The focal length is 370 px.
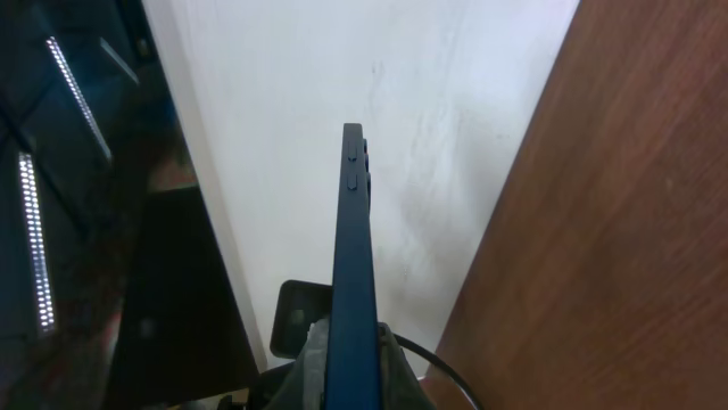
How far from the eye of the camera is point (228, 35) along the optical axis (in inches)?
12.33

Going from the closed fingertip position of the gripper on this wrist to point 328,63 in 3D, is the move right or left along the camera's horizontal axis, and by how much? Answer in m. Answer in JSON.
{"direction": "left", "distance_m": 0.031}

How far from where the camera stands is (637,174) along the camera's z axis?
0.327 metres

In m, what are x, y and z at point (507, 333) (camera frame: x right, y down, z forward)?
(0.224, 0.197, 0.558)

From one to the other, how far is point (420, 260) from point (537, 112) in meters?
0.282

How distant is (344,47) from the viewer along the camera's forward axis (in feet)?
1.122

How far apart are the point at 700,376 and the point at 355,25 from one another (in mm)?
412

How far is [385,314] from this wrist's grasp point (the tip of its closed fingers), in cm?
62.8

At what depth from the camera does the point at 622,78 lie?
1.079 ft

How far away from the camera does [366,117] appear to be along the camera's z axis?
1.310ft

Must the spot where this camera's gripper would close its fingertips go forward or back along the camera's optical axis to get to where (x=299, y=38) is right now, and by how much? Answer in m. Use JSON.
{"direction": "forward", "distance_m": 0.233}

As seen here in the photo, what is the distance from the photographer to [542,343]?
1.587ft

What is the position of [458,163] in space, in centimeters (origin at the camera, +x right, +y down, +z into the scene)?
(12.7, -5.2, 47.5)

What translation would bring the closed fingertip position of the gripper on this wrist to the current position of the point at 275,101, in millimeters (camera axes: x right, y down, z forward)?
(-83, -135, 269)

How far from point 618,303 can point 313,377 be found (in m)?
0.405

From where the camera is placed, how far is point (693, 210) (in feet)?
0.940

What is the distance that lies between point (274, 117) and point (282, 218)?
0.467ft

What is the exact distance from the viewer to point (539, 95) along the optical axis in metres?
0.431

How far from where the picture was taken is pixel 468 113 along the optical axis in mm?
426

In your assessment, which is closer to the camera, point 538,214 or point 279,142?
point 279,142

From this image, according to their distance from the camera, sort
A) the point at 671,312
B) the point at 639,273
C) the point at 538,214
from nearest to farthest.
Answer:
1. the point at 671,312
2. the point at 639,273
3. the point at 538,214

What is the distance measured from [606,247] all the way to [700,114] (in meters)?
0.146

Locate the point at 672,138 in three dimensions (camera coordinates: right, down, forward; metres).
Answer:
(0.252, -0.053, 0.295)

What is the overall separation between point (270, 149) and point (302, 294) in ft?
0.702

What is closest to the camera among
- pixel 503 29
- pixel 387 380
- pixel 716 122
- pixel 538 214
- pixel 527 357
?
pixel 387 380

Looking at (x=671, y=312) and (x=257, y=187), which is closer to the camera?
(x=671, y=312)

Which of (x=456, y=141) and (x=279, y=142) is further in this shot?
(x=456, y=141)
